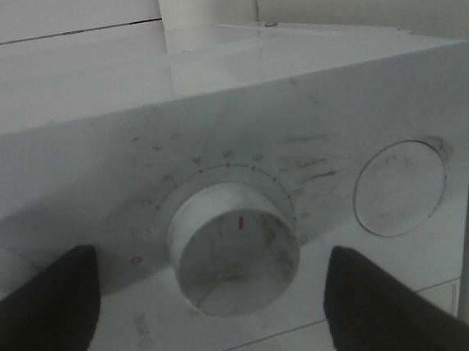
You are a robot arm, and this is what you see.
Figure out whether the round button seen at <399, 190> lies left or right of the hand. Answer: right
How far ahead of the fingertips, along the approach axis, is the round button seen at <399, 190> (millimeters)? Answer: 27 millimeters
